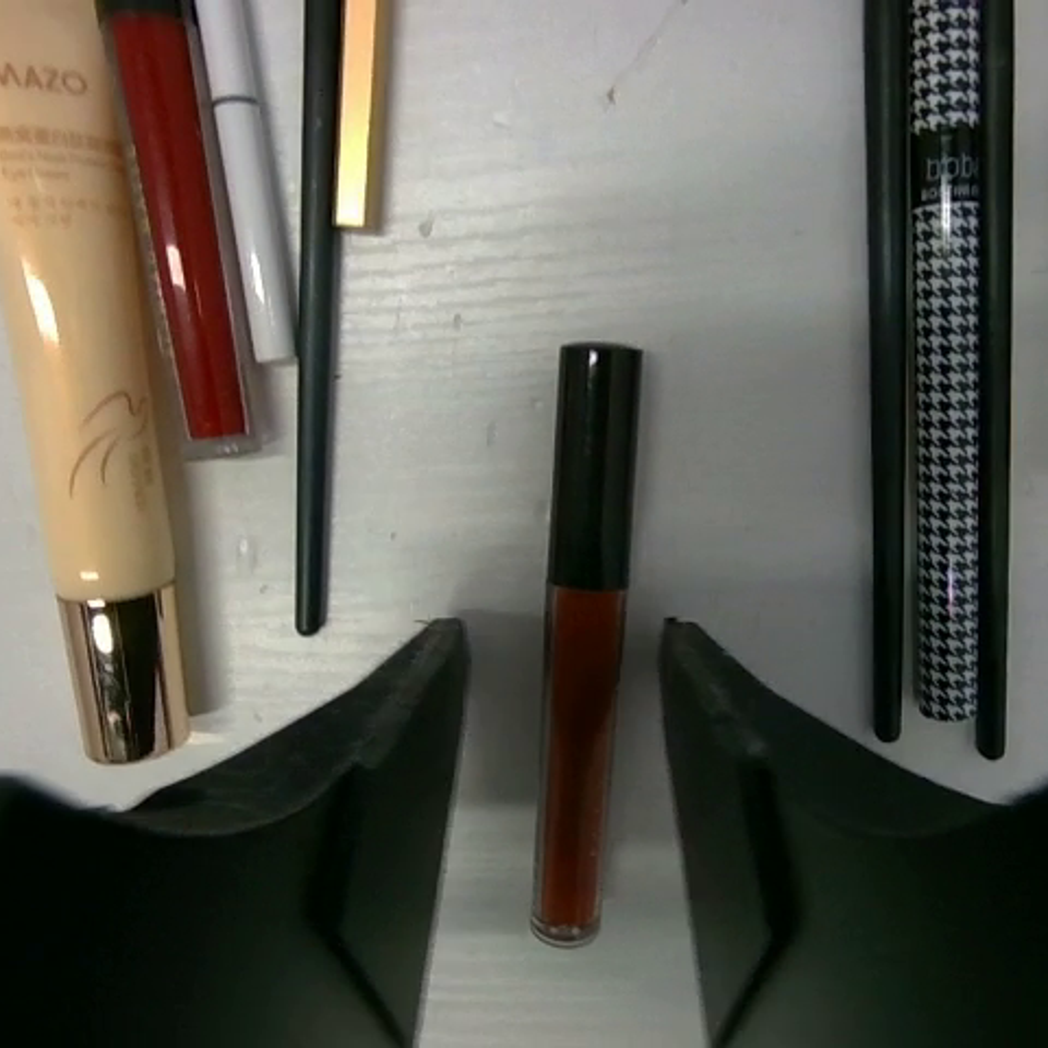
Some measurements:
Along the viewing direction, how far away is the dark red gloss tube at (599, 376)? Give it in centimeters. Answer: Seen from the camera, the dark red gloss tube at (599, 376) lies at a depth of 13.1 centimeters.
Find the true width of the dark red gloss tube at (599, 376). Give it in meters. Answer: The width of the dark red gloss tube at (599, 376) is 0.012 meters.
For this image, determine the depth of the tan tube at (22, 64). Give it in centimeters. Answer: In this image, the depth of the tan tube at (22, 64) is roughly 12.6 centimeters.
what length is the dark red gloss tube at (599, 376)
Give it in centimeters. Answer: The longest visible dimension of the dark red gloss tube at (599, 376) is 10.4 centimeters.
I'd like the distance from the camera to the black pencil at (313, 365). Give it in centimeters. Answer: The black pencil at (313, 365) is at a depth of 14.0 centimeters.
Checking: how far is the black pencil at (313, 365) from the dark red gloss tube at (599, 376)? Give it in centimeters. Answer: distance from the black pencil at (313, 365) to the dark red gloss tube at (599, 376) is roughly 4.7 centimeters
